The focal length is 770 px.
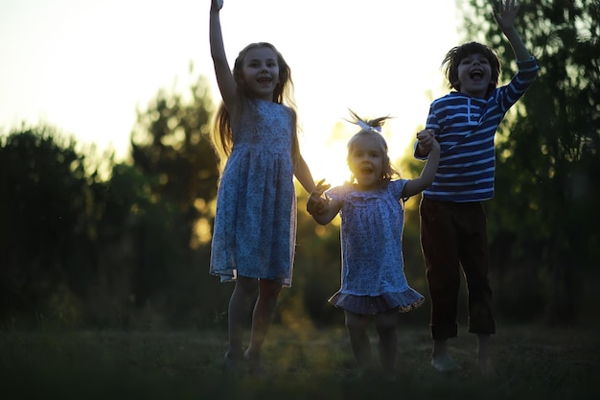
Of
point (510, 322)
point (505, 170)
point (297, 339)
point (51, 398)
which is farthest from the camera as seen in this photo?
point (510, 322)

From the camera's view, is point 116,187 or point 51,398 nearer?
point 51,398

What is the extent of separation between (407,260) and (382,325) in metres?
12.5

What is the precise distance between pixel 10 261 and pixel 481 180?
8.10 m

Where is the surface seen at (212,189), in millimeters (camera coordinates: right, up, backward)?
(-3071, 369, -26875)

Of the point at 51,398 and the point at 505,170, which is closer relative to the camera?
the point at 51,398

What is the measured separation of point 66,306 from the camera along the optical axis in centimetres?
1005

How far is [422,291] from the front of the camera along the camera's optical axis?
46.8ft

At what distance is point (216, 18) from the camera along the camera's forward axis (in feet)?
14.9

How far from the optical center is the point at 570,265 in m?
11.7

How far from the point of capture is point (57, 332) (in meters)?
5.56

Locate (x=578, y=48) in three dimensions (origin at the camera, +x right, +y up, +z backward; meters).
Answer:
(2.90, 1.58, -7.99)

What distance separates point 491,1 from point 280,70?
5.05 metres

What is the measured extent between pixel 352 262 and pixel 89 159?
9743 mm

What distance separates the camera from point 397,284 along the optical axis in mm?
4320

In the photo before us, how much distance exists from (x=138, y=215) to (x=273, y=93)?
34.7 ft

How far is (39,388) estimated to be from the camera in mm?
2627

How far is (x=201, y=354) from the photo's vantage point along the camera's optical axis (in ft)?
16.7

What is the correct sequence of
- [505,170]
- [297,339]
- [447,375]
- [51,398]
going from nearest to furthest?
[51,398], [447,375], [297,339], [505,170]

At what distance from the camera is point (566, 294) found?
38.5ft

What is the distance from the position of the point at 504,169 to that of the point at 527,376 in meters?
7.13

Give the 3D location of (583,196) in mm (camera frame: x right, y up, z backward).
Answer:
(3218, 44, -8719)

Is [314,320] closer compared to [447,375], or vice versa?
[447,375]
